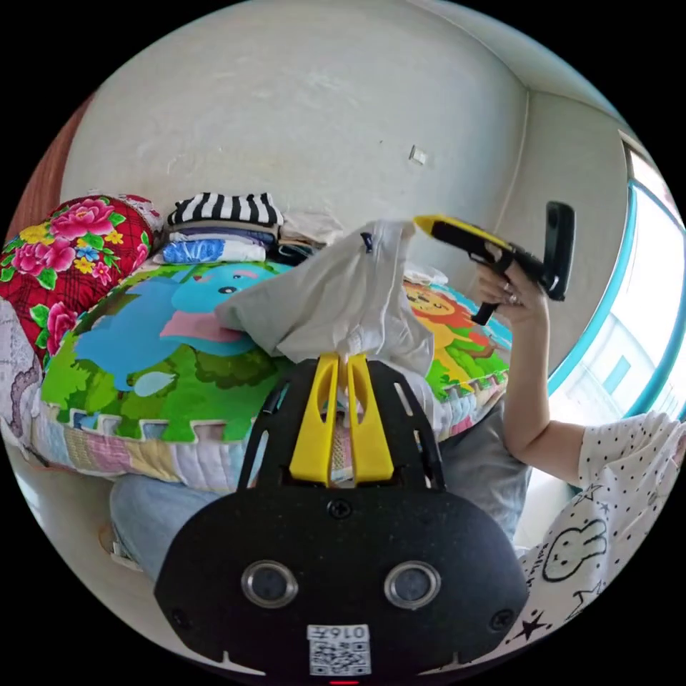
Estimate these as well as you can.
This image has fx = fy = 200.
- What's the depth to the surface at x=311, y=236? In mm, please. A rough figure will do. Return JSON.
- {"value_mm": 770}
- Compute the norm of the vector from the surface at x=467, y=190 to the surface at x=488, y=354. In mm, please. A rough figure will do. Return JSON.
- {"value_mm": 1675}
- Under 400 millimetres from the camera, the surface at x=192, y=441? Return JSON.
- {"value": true}
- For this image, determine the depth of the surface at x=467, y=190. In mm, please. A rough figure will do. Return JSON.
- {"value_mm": 1249}
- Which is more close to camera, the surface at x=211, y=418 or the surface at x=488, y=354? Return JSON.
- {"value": "surface at x=211, y=418"}
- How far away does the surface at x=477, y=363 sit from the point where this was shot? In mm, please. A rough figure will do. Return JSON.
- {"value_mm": 507}
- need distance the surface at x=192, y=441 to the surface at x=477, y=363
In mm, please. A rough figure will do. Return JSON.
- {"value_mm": 665}
